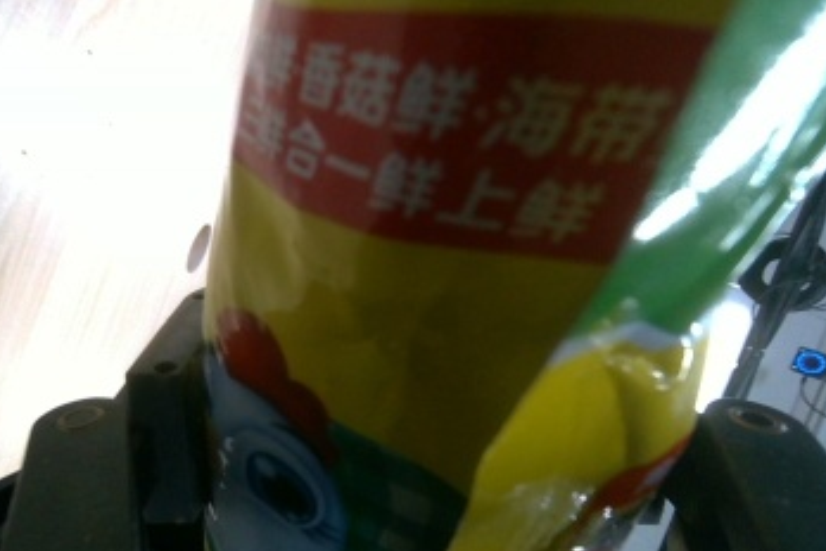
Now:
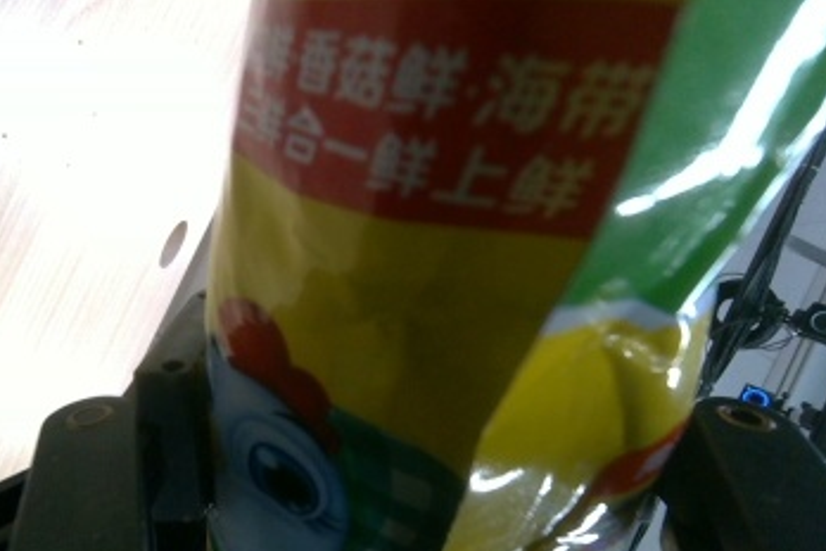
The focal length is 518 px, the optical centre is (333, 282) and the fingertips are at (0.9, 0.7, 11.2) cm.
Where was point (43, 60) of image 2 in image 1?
[54, 73]
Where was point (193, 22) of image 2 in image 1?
[198, 22]
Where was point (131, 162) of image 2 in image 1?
[148, 169]
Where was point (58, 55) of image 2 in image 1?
[66, 67]
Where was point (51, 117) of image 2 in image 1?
[66, 129]
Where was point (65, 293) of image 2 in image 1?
[97, 304]
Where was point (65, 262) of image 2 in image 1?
[94, 273]
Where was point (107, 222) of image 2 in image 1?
[131, 230]
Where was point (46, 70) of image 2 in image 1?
[57, 82]
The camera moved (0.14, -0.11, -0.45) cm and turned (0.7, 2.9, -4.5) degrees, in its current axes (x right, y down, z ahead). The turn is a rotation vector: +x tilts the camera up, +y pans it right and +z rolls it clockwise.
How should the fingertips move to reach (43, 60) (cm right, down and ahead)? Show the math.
In image 1: (54, 73)
Lens distortion: small
With the camera's turn undone = (54, 73) rotated by (-0.7, -2.9, 4.5) degrees = (38, 52)
Shift in y = 52 - 60 = -8 px, too small to triangulate
Depth ≈ 19.3 cm
Right of the camera ≈ -10.9 cm
Down from the camera ≈ -8.4 cm
Offset = (right, down, depth) - fingertips = (-10.9, -8.4, 19.3) - (0.9, 0.7, 11.2) = (-11.8, -9.1, 8.1) cm
Would closing now pinch that exact spot? no
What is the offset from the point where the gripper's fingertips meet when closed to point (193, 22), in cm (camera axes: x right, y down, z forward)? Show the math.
In image 1: (198, 22)
Lens distortion: small
With the camera's turn undone = (198, 22) rotated by (-0.7, -2.9, 4.5) degrees = (191, 16)
Shift in y = 16 - 22 = -6 px, too small to triangulate
Depth ≈ 27.8 cm
Right of the camera ≈ -7.6 cm
Down from the camera ≈ -14.1 cm
Offset = (right, down, depth) - fingertips = (-7.6, -14.1, 27.8) - (0.9, 0.7, 11.2) = (-8.5, -14.8, 16.6) cm
Would closing now pinch that exact spot? no
